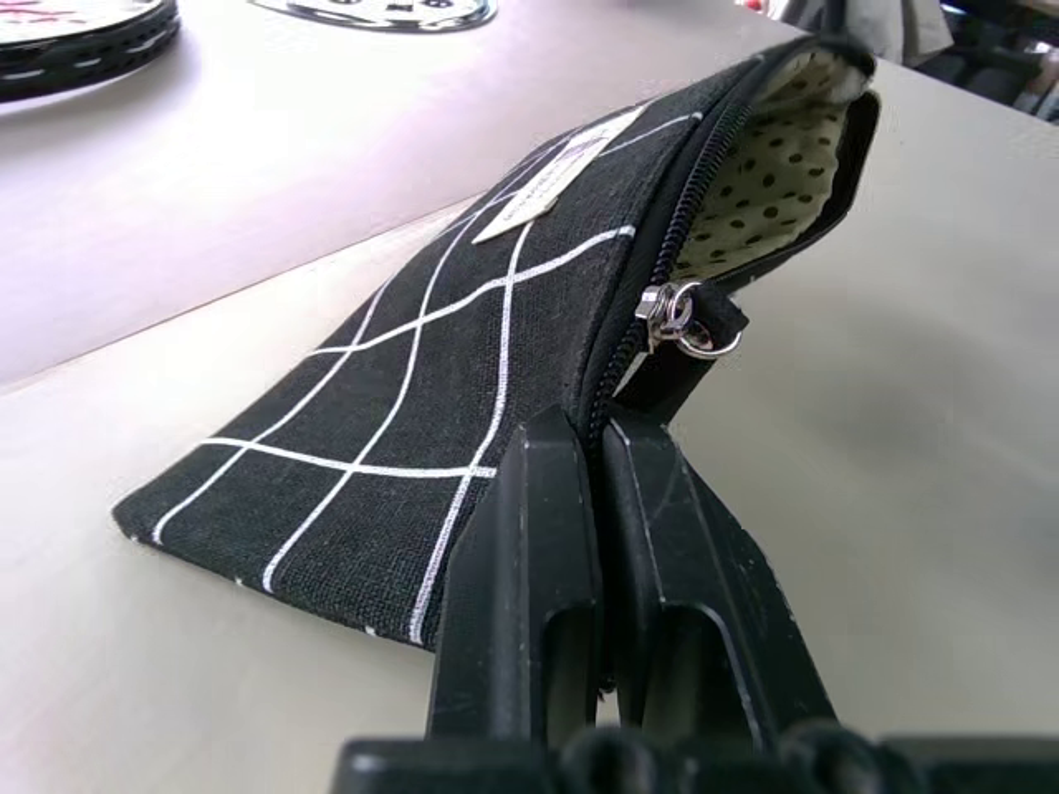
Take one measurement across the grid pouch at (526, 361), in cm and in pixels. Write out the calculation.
True span ≈ 16.8 cm
Edges: (258, 589), (872, 68)
Span in pixels = √((872 − 258)² + (589 − 68)²) = 805 px
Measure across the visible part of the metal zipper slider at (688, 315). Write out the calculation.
True span ≈ 1.1 cm
Edges: (688, 280), (688, 354)
Span in pixels = 354 − 280 = 74 px
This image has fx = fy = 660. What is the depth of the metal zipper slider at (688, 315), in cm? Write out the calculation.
Depth = focal length × true span ÷ span in pixels = 660 × 1.1 ÷ 74 = 9.8 cm
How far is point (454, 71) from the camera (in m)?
0.351
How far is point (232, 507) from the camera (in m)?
0.144
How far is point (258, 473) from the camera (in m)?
0.150
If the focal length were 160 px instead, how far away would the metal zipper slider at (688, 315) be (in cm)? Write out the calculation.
Depth = focal length × true span ÷ span in pixels = 160 × 1.1 ÷ 74 = 2.4 cm
